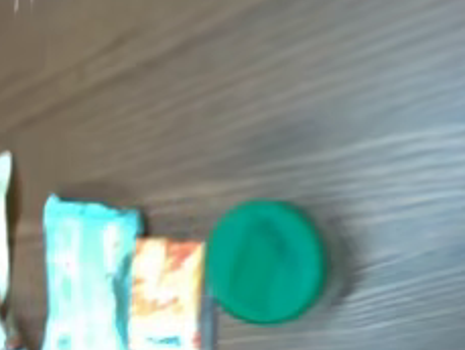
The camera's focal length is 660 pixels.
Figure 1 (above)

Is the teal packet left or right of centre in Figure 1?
left
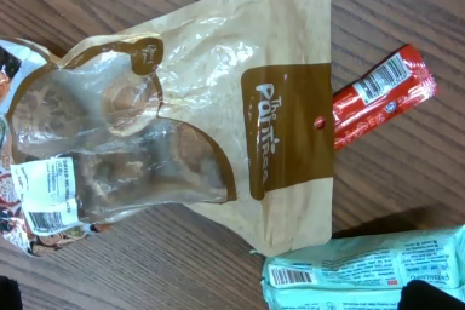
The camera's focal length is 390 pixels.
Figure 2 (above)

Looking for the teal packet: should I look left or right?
right
